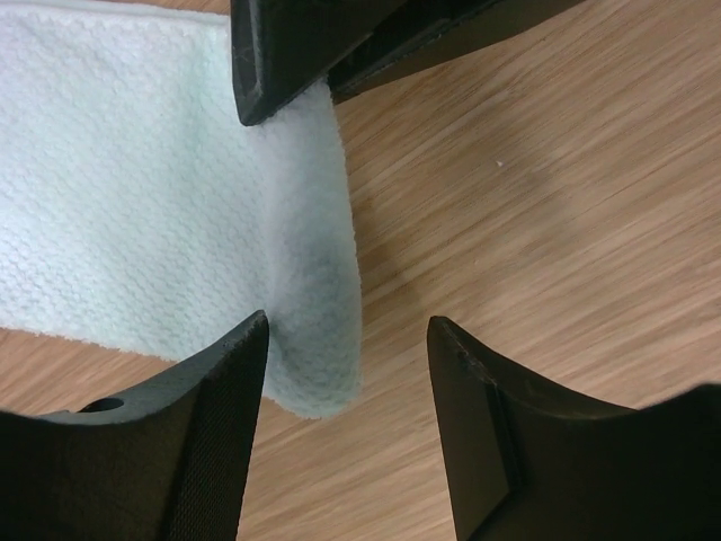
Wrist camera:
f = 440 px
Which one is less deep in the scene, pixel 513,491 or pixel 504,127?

Pixel 513,491.

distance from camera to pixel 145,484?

Around 2.4 inches.

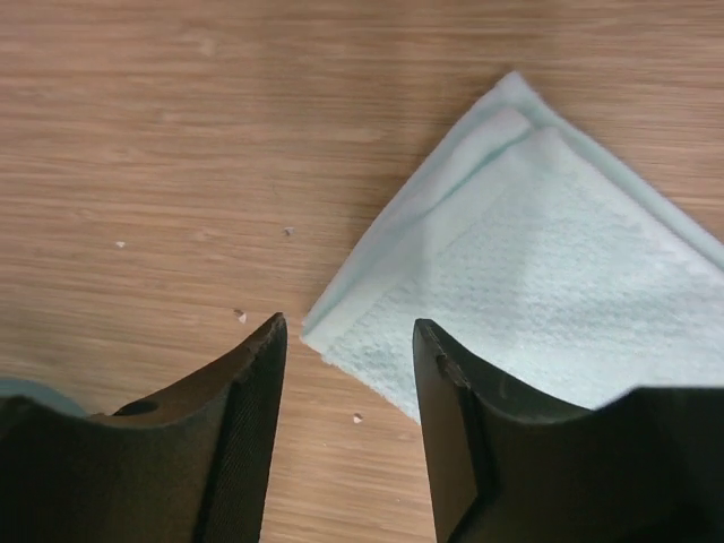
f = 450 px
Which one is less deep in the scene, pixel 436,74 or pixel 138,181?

Pixel 436,74.

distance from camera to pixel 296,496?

Around 10.2 inches.

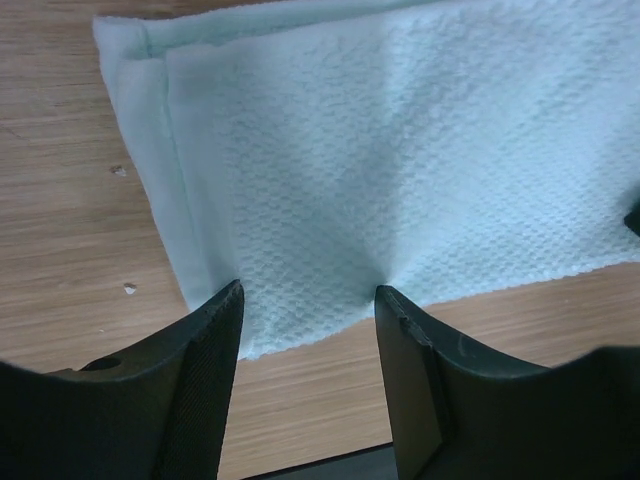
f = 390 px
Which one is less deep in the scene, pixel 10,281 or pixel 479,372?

Pixel 479,372.

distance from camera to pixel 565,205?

Around 6.5 inches.

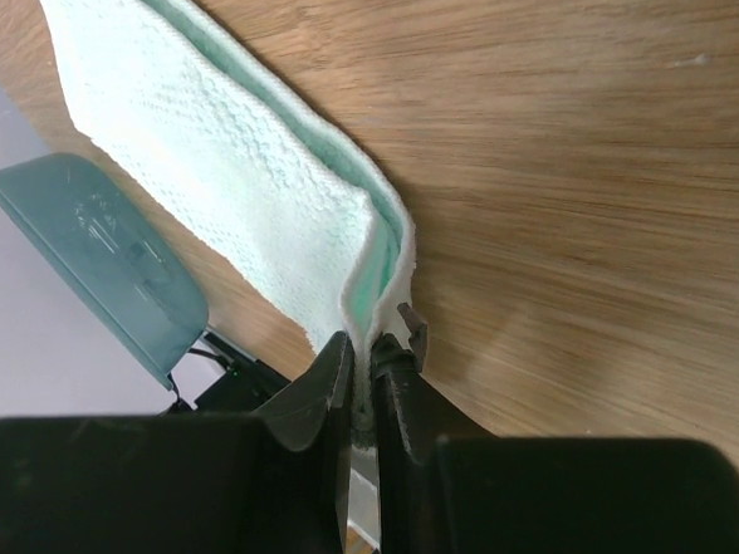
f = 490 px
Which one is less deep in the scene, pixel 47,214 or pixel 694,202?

Pixel 694,202.

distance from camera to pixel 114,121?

Around 9.2 inches.

